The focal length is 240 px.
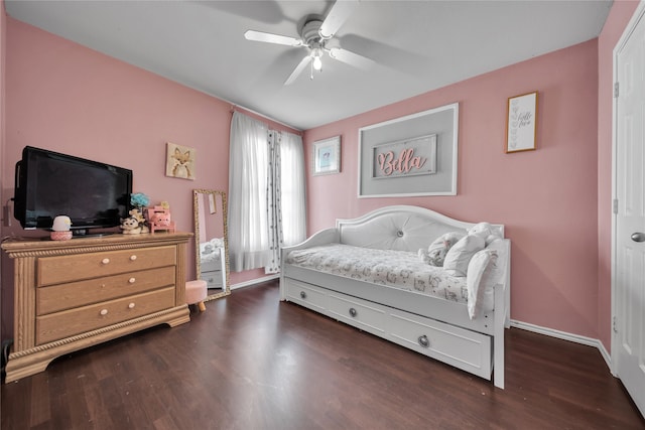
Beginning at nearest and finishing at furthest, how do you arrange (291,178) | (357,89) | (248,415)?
(248,415), (357,89), (291,178)

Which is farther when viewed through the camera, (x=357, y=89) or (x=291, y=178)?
(x=291, y=178)

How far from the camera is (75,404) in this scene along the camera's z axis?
4.02 ft

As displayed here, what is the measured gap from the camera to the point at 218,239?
2.87 metres

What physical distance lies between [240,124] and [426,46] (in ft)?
7.18

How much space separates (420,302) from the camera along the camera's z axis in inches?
66.2

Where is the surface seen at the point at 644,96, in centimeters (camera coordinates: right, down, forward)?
(159, -59, 118)

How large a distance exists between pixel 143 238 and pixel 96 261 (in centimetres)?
31

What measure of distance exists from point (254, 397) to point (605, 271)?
7.94ft

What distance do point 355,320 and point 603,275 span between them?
1800mm

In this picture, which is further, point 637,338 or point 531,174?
point 531,174

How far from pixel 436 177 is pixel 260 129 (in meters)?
2.32

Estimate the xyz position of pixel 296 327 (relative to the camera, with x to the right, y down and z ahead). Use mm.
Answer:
(-221, 971, 2059)

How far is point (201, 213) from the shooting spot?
2.74 m

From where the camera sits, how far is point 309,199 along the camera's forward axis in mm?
3889

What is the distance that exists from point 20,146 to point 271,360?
238cm

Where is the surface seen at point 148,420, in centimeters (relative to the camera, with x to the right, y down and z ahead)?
(-82, 97, 113)

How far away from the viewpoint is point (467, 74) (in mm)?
2326

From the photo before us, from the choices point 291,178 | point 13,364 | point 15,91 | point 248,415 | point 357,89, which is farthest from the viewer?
point 291,178

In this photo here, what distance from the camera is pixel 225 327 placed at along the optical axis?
6.76 ft

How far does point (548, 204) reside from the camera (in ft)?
6.59

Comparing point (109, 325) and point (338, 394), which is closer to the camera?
point (338, 394)

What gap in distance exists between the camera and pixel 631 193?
130 cm
